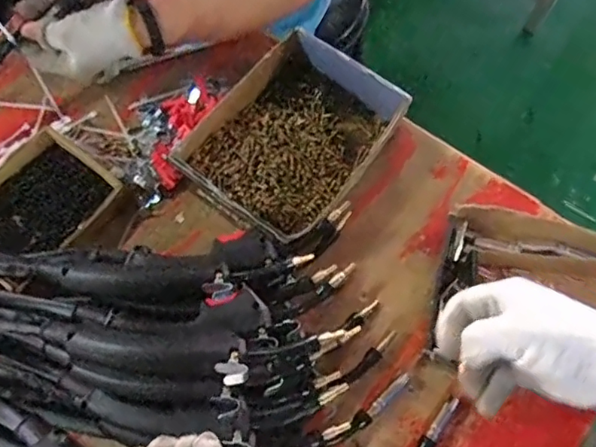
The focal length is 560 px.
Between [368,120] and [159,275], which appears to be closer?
[159,275]

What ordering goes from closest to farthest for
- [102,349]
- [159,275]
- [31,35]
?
[102,349]
[159,275]
[31,35]

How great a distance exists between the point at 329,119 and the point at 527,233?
287 mm

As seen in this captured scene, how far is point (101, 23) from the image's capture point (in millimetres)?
643

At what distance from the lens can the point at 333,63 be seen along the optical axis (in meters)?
0.74

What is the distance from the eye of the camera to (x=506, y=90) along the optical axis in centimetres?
204.3

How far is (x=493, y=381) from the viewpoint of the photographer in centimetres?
43.9

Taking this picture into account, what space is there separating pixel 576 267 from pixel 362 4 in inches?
29.97

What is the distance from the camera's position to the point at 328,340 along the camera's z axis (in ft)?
1.78

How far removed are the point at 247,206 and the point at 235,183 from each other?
37 mm

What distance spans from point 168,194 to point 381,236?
0.890 feet

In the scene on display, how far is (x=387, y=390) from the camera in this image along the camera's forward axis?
0.61 meters

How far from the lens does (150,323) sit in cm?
55.0

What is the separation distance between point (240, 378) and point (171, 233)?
26.0 cm

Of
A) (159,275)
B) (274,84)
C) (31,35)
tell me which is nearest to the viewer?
(159,275)

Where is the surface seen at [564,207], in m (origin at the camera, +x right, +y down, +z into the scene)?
(0.735, -0.045, 1.551)

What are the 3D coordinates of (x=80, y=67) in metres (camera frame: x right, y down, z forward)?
(-0.266, -0.191, 0.687)

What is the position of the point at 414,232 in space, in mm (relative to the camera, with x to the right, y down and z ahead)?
(145, 12, 701)

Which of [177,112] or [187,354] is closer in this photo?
[187,354]

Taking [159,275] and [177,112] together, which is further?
[177,112]

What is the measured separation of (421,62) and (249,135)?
156.7cm

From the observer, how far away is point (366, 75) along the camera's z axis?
710 mm

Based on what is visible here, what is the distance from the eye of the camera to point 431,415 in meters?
0.62
